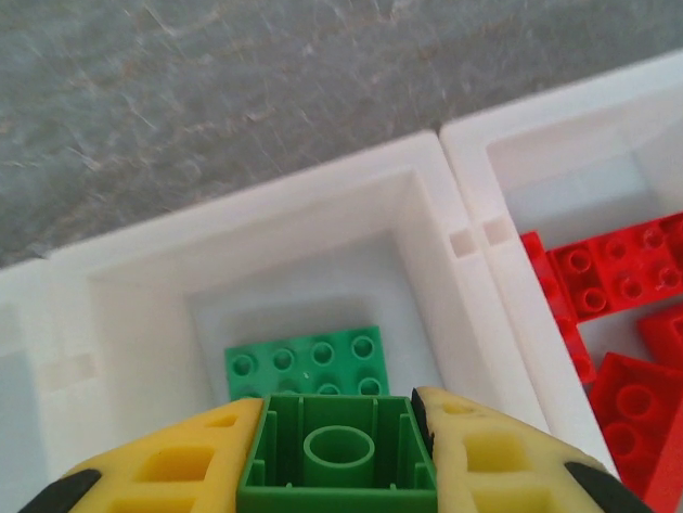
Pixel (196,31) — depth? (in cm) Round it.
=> 22 cm
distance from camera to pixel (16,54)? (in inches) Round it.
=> 9 in
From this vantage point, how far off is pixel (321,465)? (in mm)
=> 74 mm
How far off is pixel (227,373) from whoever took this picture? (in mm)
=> 167 mm
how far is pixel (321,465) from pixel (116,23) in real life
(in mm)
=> 248 mm
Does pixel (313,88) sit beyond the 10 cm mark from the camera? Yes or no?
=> yes
